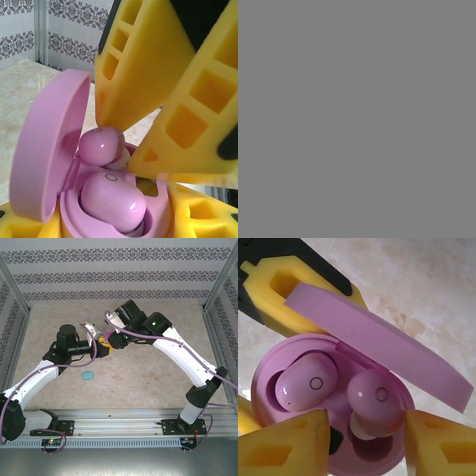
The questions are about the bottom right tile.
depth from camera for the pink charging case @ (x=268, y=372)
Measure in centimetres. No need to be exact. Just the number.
9

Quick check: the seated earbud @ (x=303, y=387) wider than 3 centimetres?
No

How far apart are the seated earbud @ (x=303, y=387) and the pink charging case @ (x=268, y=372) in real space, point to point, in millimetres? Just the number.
15

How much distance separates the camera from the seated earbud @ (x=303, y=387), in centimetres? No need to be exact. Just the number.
9

